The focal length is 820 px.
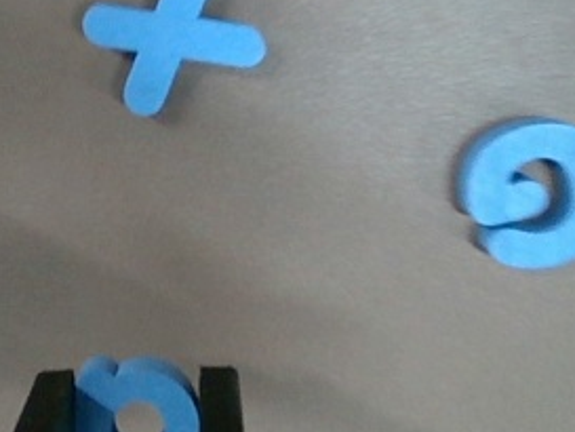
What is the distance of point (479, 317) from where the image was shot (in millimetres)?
194

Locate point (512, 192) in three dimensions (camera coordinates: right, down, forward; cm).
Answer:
(4.7, -0.5, 18.0)

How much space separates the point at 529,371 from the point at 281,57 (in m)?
0.09

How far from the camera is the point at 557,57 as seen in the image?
180 millimetres

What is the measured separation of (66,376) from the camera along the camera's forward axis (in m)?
0.16

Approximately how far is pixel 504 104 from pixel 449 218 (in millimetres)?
28

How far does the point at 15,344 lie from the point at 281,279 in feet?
0.20

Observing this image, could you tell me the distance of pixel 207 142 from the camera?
0.18m

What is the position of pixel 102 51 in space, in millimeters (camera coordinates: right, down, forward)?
(-40, -35, 169)

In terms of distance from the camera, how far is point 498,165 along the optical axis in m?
0.18

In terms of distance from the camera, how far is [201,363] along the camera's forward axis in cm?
19.0

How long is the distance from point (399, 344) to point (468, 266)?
2.4 cm

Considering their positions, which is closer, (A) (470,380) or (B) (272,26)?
(B) (272,26)

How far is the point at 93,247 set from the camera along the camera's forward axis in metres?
0.18

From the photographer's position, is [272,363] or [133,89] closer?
[133,89]

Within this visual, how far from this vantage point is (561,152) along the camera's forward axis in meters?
0.18

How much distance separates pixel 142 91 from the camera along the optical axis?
0.545 feet

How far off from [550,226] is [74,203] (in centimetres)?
10.3

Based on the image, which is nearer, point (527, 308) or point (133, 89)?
point (133, 89)

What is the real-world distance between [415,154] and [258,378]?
0.203ft

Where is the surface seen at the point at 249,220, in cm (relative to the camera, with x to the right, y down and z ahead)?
(-0.9, 0.1, 18.2)
